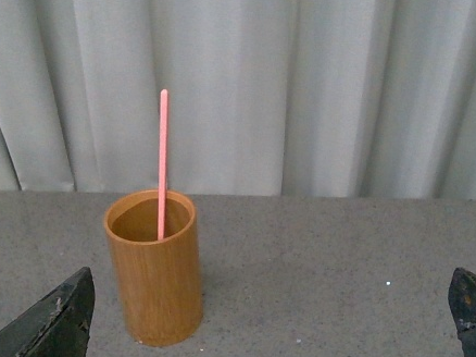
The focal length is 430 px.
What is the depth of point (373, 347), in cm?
41.8
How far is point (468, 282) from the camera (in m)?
0.093
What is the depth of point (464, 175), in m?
0.681
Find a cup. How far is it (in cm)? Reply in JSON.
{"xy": [158, 271], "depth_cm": 36.7}
